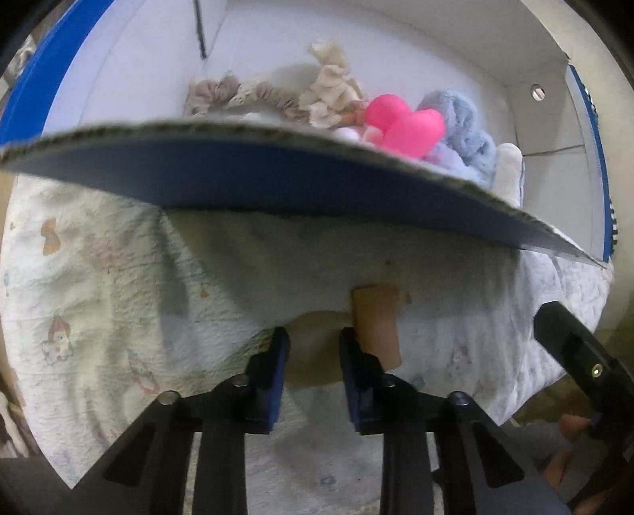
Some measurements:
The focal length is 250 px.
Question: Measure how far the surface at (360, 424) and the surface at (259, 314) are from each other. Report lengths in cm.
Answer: Around 7.5 cm.

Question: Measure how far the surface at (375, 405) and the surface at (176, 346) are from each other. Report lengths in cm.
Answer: Around 9.7 cm.

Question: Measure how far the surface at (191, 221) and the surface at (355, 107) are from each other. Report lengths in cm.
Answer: Around 11.0 cm.

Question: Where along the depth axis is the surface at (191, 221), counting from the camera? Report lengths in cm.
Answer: About 11.8 cm.

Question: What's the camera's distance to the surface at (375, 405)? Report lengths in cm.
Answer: Around 6.9 cm.

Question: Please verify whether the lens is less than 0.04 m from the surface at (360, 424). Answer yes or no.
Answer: no

